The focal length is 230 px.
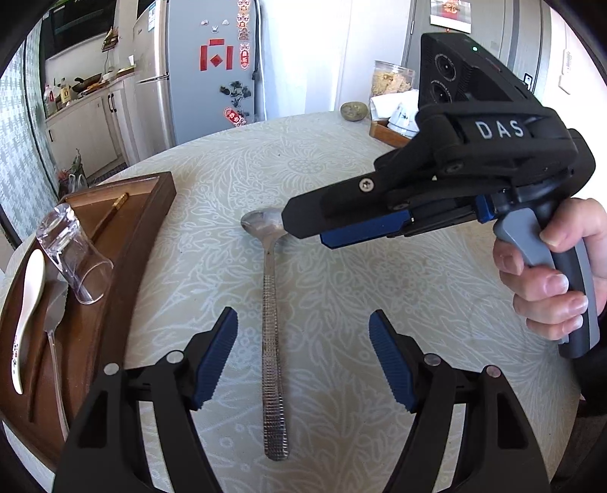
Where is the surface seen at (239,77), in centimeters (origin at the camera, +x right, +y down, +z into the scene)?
(-23.2, -64.8, 66.8)

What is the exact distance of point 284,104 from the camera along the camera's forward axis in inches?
30.48

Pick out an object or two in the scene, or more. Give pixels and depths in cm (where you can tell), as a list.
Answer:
- metal utensil (53, 341)
- clear glass (72, 254)
- metal spoon (271, 303): 13.7 cm
- white ceramic spoon (29, 303)
- brown wooden tray (151, 212): 16.4 cm
- jar (390, 79): 36.9 cm

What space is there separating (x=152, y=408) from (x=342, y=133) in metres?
0.43

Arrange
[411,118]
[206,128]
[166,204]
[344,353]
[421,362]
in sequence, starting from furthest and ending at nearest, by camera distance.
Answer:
1. [206,128]
2. [411,118]
3. [166,204]
4. [344,353]
5. [421,362]

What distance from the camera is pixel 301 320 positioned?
137 mm

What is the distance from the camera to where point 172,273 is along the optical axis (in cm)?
15.1

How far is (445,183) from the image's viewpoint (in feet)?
0.22

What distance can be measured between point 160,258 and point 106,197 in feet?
0.43

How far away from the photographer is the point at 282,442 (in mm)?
87

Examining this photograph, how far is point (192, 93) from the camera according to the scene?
23.25 inches

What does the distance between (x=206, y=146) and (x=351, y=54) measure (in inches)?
31.75

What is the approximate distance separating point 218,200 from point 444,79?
0.694ft

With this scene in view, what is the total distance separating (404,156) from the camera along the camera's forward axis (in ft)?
0.21

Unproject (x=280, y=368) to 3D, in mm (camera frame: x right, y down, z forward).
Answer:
(-11, 64, 116)

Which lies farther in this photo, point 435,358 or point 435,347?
point 435,347

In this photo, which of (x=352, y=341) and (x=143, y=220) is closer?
(x=352, y=341)

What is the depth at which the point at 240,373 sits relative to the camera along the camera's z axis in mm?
112
